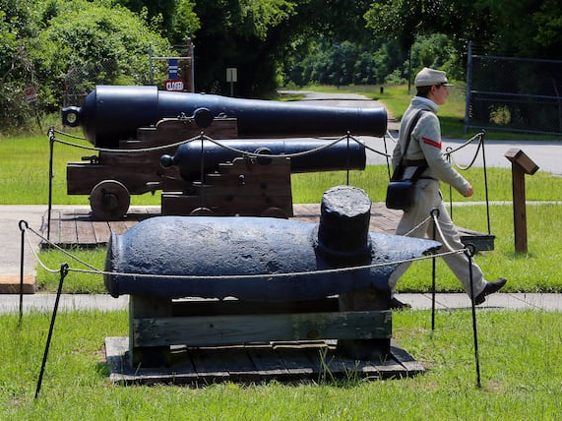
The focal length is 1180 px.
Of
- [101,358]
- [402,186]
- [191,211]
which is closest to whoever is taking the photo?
[101,358]

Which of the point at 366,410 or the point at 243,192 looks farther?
the point at 243,192

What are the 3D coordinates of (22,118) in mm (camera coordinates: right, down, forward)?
(-6901, -2453, 31325)

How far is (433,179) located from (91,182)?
5868mm

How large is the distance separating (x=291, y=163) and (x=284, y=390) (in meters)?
7.36

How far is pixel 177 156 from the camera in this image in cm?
1267

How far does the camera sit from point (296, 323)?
6738 millimetres

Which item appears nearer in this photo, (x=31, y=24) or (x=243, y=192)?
(x=243, y=192)

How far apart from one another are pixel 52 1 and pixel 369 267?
33998 millimetres

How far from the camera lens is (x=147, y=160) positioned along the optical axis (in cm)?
1348

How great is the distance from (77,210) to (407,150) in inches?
271

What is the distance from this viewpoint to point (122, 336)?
7461 millimetres

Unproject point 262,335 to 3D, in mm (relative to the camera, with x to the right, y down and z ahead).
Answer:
(-107, 716, 6707)

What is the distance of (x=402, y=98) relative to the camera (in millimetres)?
64315

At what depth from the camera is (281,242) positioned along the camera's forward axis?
679 cm

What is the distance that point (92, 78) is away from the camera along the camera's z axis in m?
34.8

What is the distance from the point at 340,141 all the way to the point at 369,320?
655cm

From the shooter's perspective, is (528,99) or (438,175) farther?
(528,99)

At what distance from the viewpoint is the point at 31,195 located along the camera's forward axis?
1634 centimetres

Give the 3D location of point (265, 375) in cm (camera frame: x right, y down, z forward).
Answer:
(-9, 91, 650)

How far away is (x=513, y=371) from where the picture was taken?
674 centimetres

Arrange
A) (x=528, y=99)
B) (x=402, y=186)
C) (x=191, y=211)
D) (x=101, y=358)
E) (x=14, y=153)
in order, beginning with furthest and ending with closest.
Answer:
(x=528, y=99), (x=14, y=153), (x=191, y=211), (x=402, y=186), (x=101, y=358)

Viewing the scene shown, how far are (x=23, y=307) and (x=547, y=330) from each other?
3690 mm
